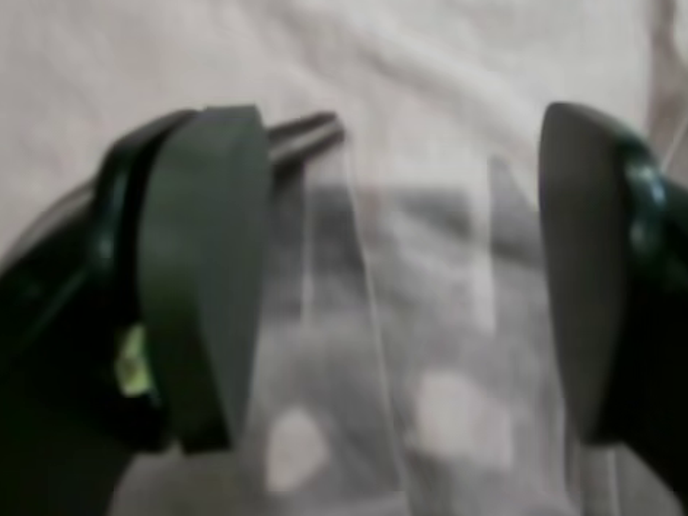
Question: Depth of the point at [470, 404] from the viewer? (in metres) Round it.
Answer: 0.17 metres

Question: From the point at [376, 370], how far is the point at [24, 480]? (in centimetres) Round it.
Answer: 10 centimetres

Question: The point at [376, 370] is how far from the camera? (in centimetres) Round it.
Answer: 17 centimetres

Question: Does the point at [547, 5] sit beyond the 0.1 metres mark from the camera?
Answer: Yes

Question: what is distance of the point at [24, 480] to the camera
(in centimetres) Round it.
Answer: 7 centimetres

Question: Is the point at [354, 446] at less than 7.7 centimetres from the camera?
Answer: No

